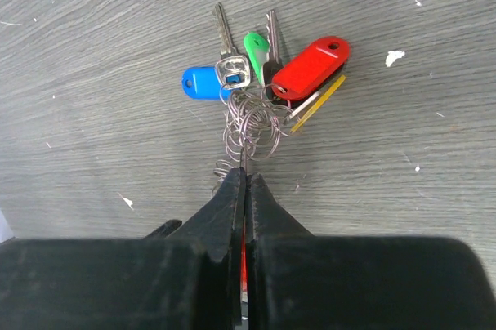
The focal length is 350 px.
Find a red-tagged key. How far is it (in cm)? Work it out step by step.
Pixel: (297, 80)
Opposite edges: (299, 54), (322, 82)
Size in the image = √((322 − 299)² + (82 − 54)²) = 36 px
Physical size ≈ 1.8 cm
Depth = focal length × physical size / size in the image = 350 × 1.8 / 36 = 17.5 cm
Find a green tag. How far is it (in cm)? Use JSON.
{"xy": [256, 44], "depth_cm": 20.4}
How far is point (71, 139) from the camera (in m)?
0.361
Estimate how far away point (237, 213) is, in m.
0.097
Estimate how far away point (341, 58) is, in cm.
17.8
